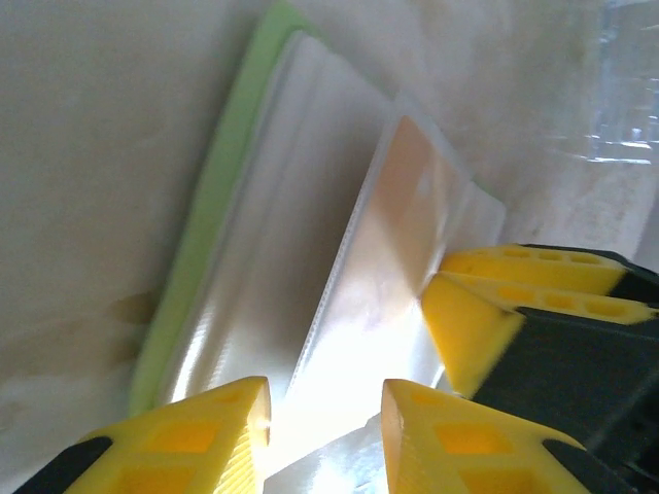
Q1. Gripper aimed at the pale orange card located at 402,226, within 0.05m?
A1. yep

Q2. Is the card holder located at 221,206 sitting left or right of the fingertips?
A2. left

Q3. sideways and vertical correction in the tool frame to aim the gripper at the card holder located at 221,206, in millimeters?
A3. 24mm left and 41mm up

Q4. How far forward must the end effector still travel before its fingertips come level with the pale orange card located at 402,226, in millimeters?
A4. 51mm

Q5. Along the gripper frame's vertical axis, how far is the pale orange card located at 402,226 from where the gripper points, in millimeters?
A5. 22mm up

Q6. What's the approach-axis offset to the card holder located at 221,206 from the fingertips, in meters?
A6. 0.018m

